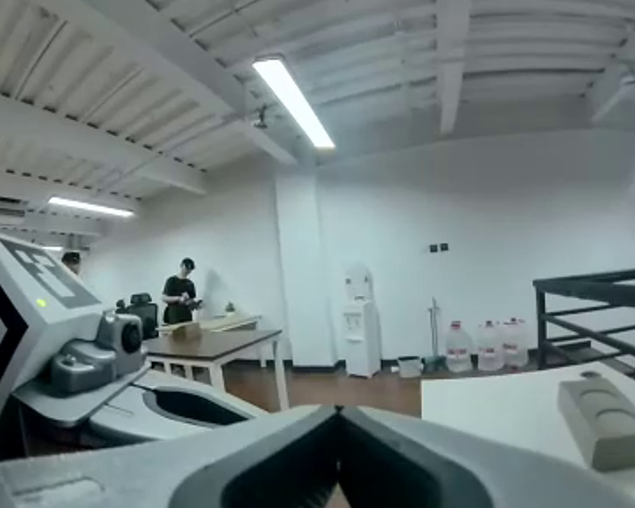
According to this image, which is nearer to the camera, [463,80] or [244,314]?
[463,80]

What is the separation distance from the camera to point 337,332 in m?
3.11

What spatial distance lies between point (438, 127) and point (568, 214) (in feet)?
5.81

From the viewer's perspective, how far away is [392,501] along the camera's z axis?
64mm

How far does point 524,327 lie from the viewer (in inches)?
86.27

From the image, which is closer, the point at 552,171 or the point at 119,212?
the point at 552,171

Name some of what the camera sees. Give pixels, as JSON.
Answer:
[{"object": "box", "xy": [604, 422]}]

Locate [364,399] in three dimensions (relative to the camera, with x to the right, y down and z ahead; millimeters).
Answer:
(420, 1342, 2221)

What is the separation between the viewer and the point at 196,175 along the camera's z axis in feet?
12.58

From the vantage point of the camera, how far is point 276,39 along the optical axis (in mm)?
1812

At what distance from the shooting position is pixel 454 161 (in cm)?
274.4

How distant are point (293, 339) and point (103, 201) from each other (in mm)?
4002

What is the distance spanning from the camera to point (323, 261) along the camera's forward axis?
3239mm

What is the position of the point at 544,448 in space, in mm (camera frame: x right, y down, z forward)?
(406, 346, 309)

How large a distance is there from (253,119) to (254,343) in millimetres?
1936

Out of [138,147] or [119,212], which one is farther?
[119,212]

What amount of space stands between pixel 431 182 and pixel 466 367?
2.08m

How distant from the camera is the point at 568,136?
2.20 meters
